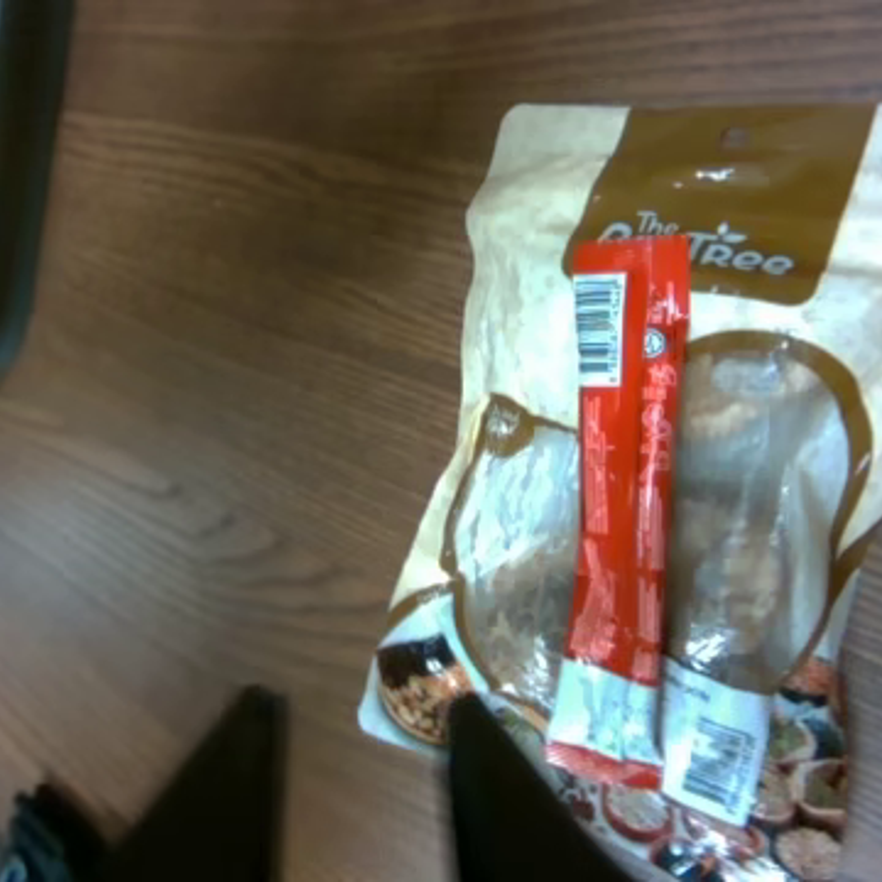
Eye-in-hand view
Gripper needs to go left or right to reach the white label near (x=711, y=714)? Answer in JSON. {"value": "right"}
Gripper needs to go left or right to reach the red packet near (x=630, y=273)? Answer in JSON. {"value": "right"}
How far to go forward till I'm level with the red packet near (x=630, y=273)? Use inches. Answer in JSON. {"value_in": 5.9}
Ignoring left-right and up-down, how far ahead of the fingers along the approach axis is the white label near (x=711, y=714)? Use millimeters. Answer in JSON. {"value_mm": 95}
